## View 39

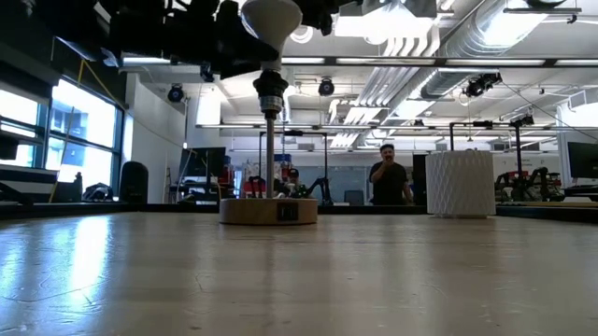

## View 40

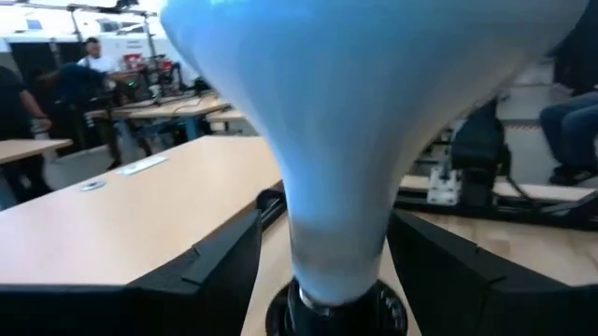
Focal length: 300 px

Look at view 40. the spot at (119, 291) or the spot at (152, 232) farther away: spot at (152, 232)
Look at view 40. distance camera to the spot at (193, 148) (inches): 51.7
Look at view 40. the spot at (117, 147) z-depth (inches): 129.0
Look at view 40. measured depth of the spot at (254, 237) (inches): 3.6
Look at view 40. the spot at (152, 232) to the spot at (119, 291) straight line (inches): 27.7
